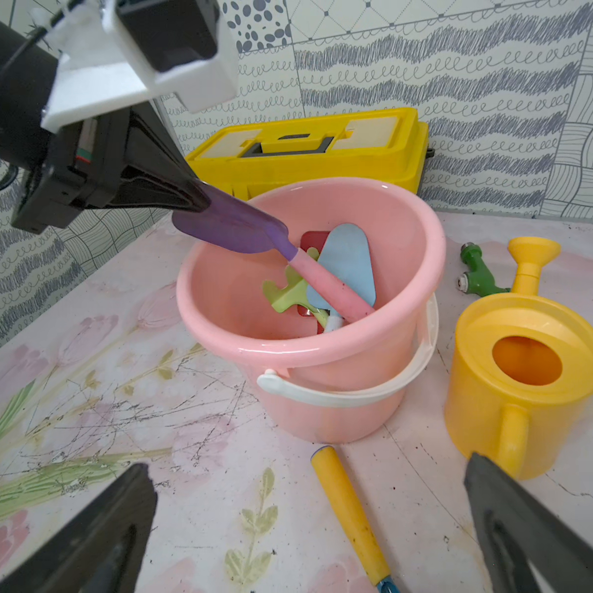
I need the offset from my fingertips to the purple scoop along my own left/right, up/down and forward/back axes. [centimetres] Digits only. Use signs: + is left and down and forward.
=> 6.3, -0.9, 20.1
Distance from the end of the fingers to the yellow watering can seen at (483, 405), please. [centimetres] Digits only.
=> 19.8
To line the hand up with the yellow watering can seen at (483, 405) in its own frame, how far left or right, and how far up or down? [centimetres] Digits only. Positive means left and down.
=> -12.8, 9.1
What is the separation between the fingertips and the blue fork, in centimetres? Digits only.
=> 22.1
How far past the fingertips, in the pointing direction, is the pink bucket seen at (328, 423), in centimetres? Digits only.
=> 15.3
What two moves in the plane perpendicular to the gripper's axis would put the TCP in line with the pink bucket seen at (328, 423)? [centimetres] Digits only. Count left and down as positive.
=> -1.9, 14.4
